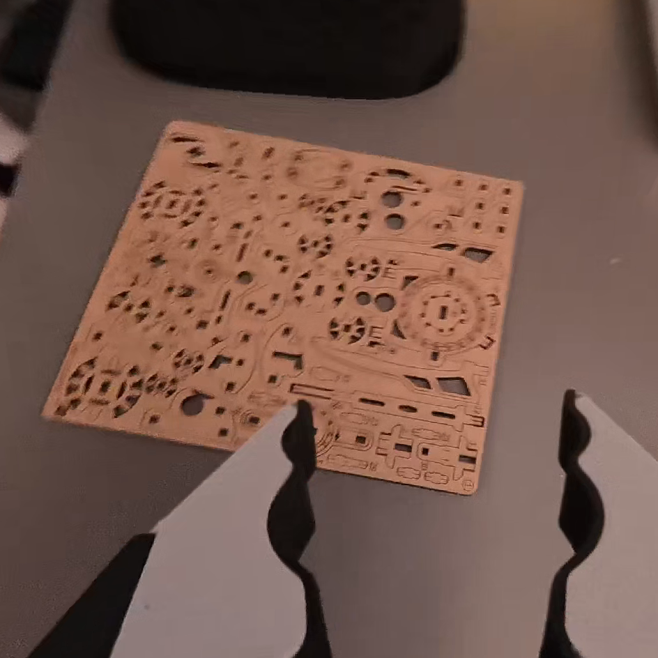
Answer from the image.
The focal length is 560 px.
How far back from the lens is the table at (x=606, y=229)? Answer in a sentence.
Relative to the camera, the table at (x=606, y=229) sits at a depth of 27.5 cm.

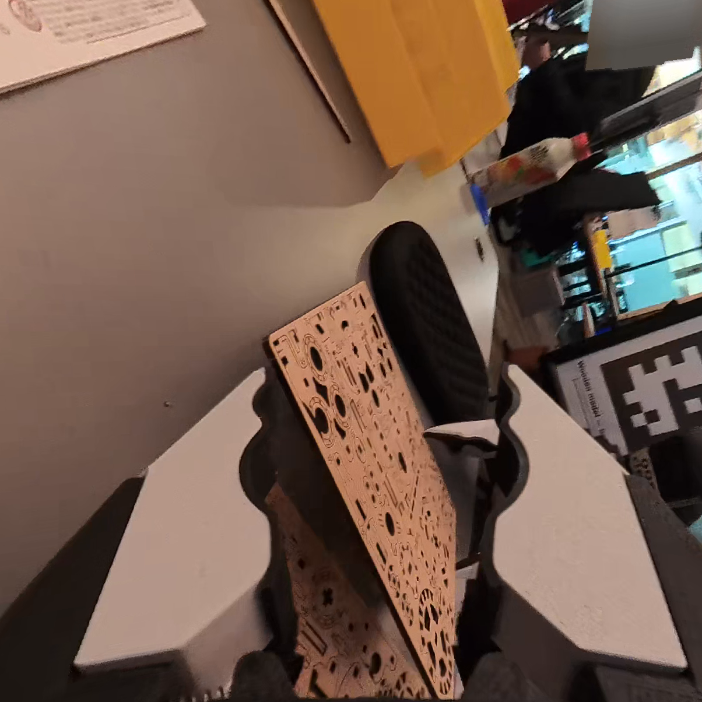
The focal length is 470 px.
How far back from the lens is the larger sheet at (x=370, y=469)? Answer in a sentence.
Relative to the camera, the larger sheet at (x=370, y=469) sits at a depth of 23.8 cm.

